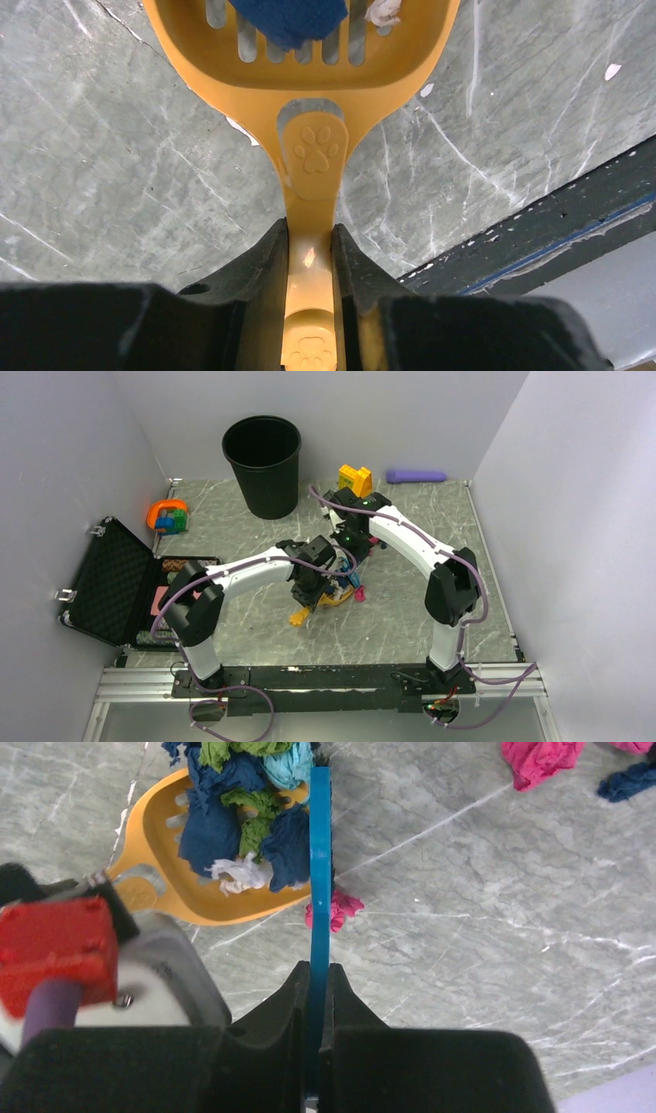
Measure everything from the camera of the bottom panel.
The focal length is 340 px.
For my depth test, please say which of the bigger pink wad at (538, 759) and the scoop at (210, 904) is the farther object.
1: the scoop 2: the bigger pink wad
1: the scoop
What's the camera's distance to the point at (480, 1018)?
1: 0.083 m 2: 0.134 m 3: 0.218 m 4: 0.353 m
4: 0.353 m
I want to know how far the point at (567, 889) is from the camera.
1: 0.256 m 2: 0.550 m
1: 0.256 m
Please give distance of the scoop at (210, 904) from the point at (567, 889).
1: 0.437 m 2: 0.717 m 3: 0.267 m
3: 0.267 m
Depth reading at the point at (95, 1070)?
1: 0.016 m 2: 0.058 m 3: 0.031 m
3: 0.031 m
Report the depth value at the point at (583, 1068).
1: 0.406 m 2: 0.257 m 3: 0.162 m 4: 0.102 m
1: 0.406 m
need distance the bigger pink wad at (538, 759) to the point at (606, 889)
1: 0.547 m 2: 0.275 m 3: 1.089 m 4: 0.138 m
4: 0.138 m
camera-to-point at (606, 889) minus camera-to-point at (54, 764)?
1: 0.067 m 2: 0.043 m 3: 0.027 m 4: 0.018 m
2: 0.043 m
